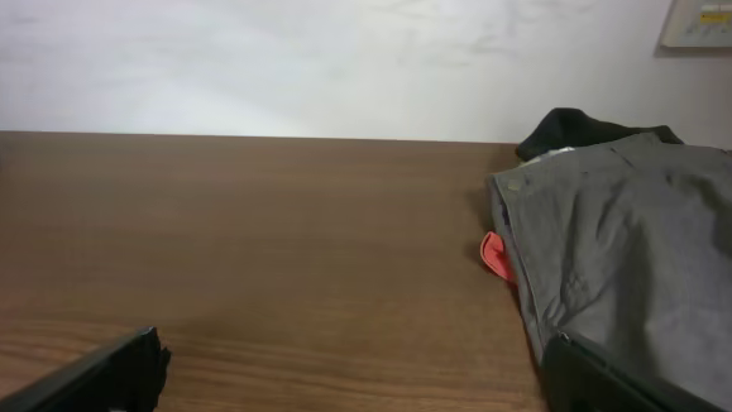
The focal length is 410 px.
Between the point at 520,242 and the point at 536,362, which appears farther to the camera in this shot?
the point at 520,242

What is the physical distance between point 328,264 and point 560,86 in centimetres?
42.2

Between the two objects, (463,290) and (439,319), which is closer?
(439,319)

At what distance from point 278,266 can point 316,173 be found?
182 millimetres

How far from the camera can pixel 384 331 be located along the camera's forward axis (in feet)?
1.029

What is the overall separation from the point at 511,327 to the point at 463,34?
392 mm

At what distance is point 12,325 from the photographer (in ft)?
1.033

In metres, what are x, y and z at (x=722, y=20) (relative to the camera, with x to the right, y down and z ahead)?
(0.437, -0.227, 0.510)

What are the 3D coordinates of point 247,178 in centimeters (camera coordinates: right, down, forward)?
(-15.3, -3.5, 52.0)

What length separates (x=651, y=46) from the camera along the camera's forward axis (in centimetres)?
53.7

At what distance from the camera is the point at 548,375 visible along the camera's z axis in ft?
0.313

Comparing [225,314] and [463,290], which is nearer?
[225,314]

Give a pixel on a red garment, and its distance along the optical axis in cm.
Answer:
[497, 257], 37.4 cm

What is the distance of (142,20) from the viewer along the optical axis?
0.556 metres

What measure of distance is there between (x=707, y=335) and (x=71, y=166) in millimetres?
694

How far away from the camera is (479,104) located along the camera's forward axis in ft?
1.938

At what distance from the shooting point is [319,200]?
475 mm

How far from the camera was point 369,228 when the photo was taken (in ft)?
1.406
